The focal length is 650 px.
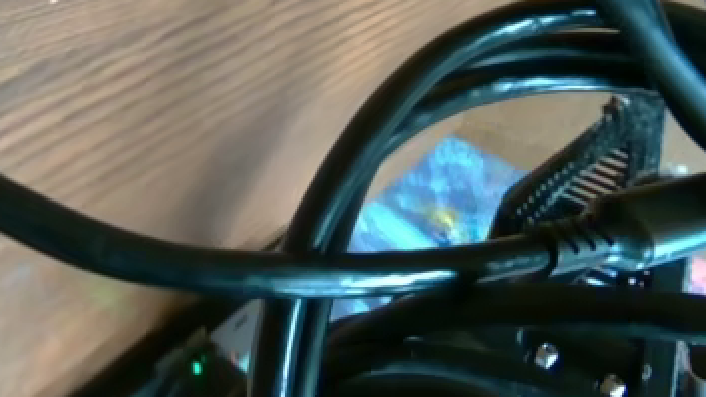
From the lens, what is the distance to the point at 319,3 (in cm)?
37.4

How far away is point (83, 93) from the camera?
0.803ft

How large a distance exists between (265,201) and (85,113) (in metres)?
0.200

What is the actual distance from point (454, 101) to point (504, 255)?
0.086 feet

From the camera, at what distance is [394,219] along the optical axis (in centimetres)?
97.8

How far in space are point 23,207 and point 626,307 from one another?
8.4 centimetres

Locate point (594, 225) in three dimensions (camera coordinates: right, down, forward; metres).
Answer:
(0.038, 0.004, 0.109)

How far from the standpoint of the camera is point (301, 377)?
3.39 inches

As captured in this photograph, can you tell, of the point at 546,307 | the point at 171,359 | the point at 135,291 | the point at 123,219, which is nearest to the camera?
the point at 546,307

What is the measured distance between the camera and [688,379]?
0.837 feet

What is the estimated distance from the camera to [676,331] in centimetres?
9.8

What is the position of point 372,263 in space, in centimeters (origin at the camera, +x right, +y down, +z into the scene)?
(0.2, 0.9, 9.0)

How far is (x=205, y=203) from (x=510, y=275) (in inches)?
11.40

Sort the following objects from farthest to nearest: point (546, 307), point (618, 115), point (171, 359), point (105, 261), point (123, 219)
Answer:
point (171, 359) → point (123, 219) → point (618, 115) → point (546, 307) → point (105, 261)

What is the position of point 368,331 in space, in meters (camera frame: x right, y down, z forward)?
(0.002, 0.021, 0.103)

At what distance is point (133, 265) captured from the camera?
0.259 ft

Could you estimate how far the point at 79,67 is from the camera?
0.776 ft

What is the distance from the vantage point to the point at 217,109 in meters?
0.334

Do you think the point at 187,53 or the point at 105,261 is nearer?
the point at 105,261

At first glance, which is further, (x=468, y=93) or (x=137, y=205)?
(x=137, y=205)

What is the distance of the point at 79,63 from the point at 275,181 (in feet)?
0.702

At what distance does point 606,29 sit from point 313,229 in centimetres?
6.0

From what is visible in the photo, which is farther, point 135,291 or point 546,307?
point 135,291
